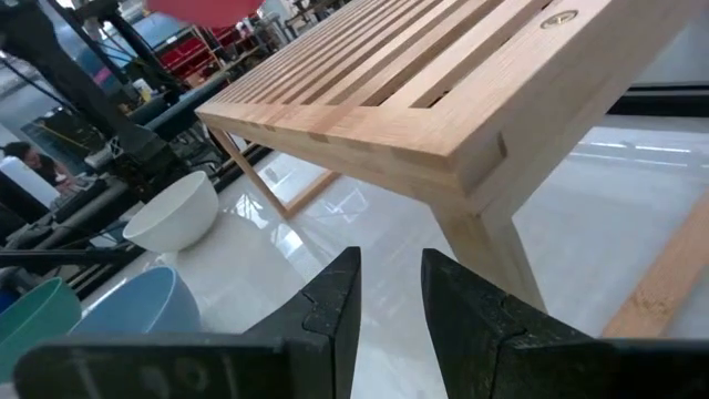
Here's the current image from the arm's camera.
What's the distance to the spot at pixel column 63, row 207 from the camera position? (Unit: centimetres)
Approx. 105.7 centimetres
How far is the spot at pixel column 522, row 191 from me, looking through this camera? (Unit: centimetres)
Approx. 8.6 centimetres
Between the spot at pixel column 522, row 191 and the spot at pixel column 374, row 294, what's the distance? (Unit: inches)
Approx. 9.1 inches
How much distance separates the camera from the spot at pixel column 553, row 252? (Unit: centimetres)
Approx. 24.8 centimetres
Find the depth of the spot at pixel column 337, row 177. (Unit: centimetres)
Approx. 50.3 centimetres
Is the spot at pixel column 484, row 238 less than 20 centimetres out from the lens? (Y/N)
Y
